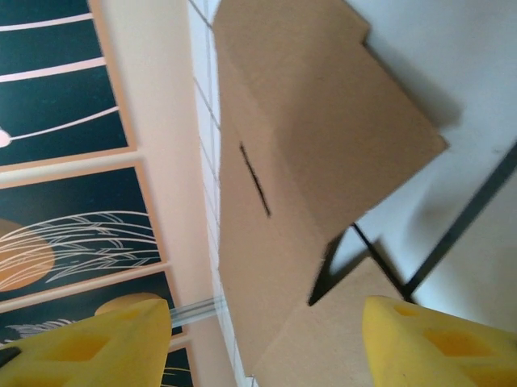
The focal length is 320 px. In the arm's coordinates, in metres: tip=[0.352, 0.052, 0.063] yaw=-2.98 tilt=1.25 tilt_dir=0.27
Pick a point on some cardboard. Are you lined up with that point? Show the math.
Cardboard: at (352, 137)
Where the gripper would land, going straight down: (417, 268)
Error right in the picture ≈ -0.039 m
Error up in the picture ≈ 0.033 m
Picture right, in the arm's axes = (cos(yaw), sin(yaw)) = (cos(-2.98), sin(-2.98)) = (-0.987, -0.161)
Picture up, in the arm's axes = (-sin(yaw), cos(yaw)) = (0.161, -0.987)
Move = error right × picture right + error up × picture up = -0.039 × (-0.987, -0.161) + 0.033 × (0.161, -0.987) = (0.044, -0.026) m
Goal = tip + move = (0.352, 0.052) + (0.044, -0.026) = (0.396, 0.026) m
Distance to move = √(0.044² + (-0.026)²) = 0.051 m
Lined up (within 0.02 m)? 0.051 ≥ 0.02, so no
